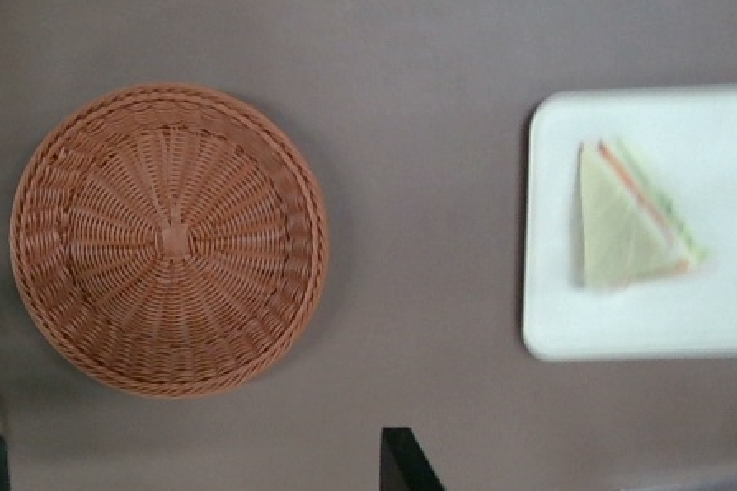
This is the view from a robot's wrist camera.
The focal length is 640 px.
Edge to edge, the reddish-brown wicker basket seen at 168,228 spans 293 millimeters.
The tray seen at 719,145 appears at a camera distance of 624 millimeters.
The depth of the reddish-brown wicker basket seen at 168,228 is 626 millimeters.
